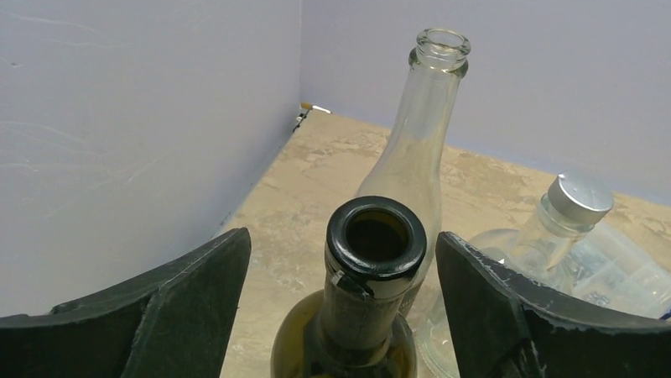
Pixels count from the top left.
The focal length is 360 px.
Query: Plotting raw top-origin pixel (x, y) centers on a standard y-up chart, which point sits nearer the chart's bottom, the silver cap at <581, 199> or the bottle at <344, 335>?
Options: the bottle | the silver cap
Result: the silver cap
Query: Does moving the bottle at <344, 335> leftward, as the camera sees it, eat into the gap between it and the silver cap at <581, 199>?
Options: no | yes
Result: no
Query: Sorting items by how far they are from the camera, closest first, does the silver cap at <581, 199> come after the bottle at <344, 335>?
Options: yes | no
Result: yes
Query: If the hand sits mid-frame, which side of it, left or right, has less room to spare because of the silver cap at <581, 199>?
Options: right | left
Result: right
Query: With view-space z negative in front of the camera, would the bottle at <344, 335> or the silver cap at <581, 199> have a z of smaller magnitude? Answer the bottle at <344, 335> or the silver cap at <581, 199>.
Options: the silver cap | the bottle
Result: the bottle
